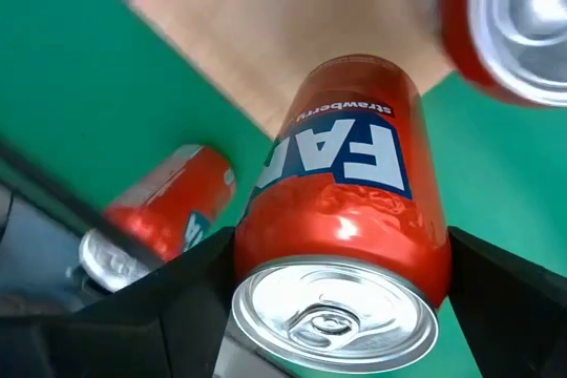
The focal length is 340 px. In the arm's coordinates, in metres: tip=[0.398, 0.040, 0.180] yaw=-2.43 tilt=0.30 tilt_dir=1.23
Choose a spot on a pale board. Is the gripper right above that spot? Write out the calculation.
Pale board: pixel (327, 42)
Spot straight below the gripper: (346, 244)
Gap right in the picture ≈ -0.037 m
Gap up in the picture ≈ 0.045 m
Picture right, in the arm's axes = (cos(yaw), sin(yaw)) = (cos(-2.43), sin(-2.43)) = (-0.757, -0.653)
Picture up, in the arm's axes = (-sin(yaw), cos(yaw)) = (0.653, -0.757)
Move = gap right × picture right + gap up × picture up = -0.037 × (-0.757, -0.653) + 0.045 × (0.653, -0.757) = (0.057, -0.010) m
Goal = tip + move = (0.398, 0.040) + (0.057, -0.010) = (0.455, 0.030) m
Length of the move = √(0.057² + (-0.010)²) = 0.058 m
Lined up (within 0.02 m)? 0.058 ≥ 0.02, so no
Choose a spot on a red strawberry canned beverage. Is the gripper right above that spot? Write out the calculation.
Red strawberry canned beverage: pixel (337, 200)
Spot straight below the gripper: (346, 244)
Gap right in the picture ≈ 0.000 m
Gap up in the picture ≈ 0.025 m
Picture right, in the arm's axes = (cos(yaw), sin(yaw)) = (cos(-2.43), sin(-2.43)) = (-0.757, -0.653)
Picture up, in the arm's axes = (-sin(yaw), cos(yaw)) = (0.653, -0.757)
Move = gap right × picture right + gap up × picture up = 0.000 × (-0.757, -0.653) + 0.025 × (0.653, -0.757) = (0.016, -0.019) m
Goal = tip + move = (0.398, 0.040) + (0.016, -0.019) = (0.414, 0.021) m
Length of the move = √(0.016² + (-0.019)²) = 0.025 m
Lined up (within 0.02 m)? 0.025 ≥ 0.02, so no
